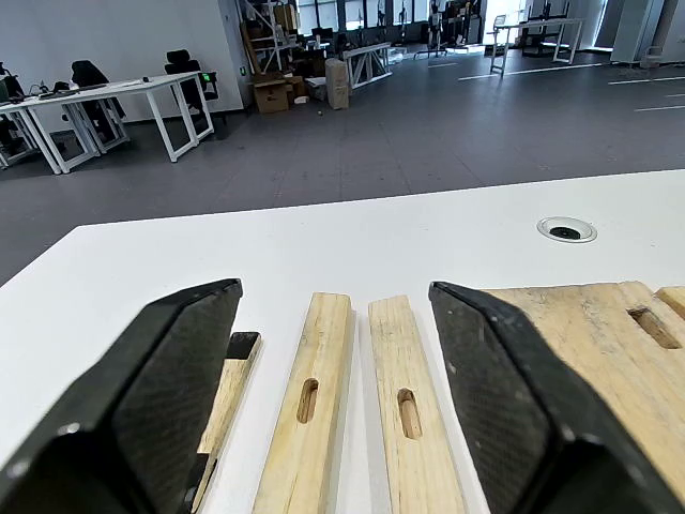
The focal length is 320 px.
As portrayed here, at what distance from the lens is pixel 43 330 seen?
331mm

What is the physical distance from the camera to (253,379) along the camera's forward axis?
10.26 inches

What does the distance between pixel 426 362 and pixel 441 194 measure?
0.32 m

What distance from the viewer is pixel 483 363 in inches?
2.61

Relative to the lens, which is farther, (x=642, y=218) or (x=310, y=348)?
(x=642, y=218)

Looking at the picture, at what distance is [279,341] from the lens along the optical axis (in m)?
0.29

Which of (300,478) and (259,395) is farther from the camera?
(259,395)

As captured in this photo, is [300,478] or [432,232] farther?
[432,232]

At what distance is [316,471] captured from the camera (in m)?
0.18

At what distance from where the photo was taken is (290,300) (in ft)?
1.09

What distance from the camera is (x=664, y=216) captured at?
0.38m

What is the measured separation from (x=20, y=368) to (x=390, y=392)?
336mm

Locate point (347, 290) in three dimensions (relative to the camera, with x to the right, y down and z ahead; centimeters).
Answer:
(0.4, 1.7, 33.5)

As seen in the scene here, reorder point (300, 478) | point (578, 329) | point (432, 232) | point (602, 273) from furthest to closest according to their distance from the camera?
point (432, 232), point (602, 273), point (578, 329), point (300, 478)

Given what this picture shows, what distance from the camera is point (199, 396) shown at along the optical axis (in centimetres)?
7.4

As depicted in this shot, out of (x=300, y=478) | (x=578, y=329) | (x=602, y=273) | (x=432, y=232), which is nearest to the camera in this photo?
(x=300, y=478)

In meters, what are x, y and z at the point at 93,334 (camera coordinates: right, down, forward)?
(-0.246, 0.059, 0.320)

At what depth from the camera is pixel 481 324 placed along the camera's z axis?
0.222 feet

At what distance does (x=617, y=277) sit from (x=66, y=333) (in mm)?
541

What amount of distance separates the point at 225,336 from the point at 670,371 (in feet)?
0.87

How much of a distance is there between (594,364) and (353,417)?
0.16 metres

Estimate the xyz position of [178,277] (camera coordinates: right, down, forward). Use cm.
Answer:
(-19.4, 0.4, 38.2)

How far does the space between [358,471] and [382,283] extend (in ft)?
0.60
